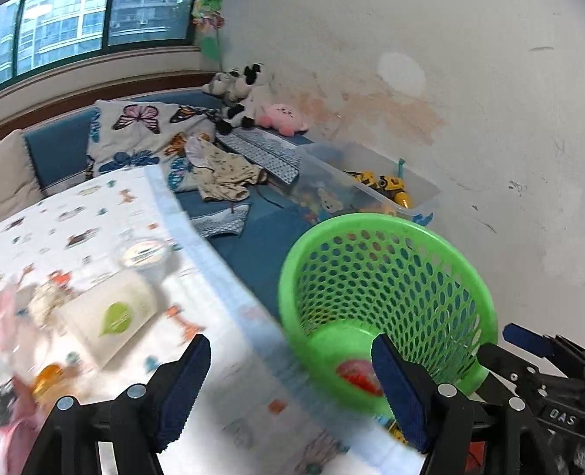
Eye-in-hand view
Input: Not the pixel distance, the real one: how far is the green leaf at (114, 314) from the lidded cup at (144, 253) in cm? Roughly is fine. Leave out the unit.
Output: 10
Input: How far off is the patterned tablecloth at (85, 216) from the basket at (386, 286) in cm? Roughly is fine. Leave out the unit.
Output: 51
Input: distance from camera to the patterned tablecloth at (85, 216) in cm? Roughly is fine. Leave out the unit.
Output: 33
Input: Depth estimate for the green leaf at (114, 314), please. I need it in cm. Roughly is fine. Leave out the unit.
Output: 17
Input: which is nearer, the lidded cup at (144, 253) or the basket at (386, 286)
Output: lidded cup
Input: Given the surface at (387, 271) and the surface at (254, 75), return the one farther from the camera.
Output: surface at (254, 75)
Input: Depth-wise, which is further back, the surface at (479, 413) or the surface at (381, 210)?
Output: surface at (381, 210)
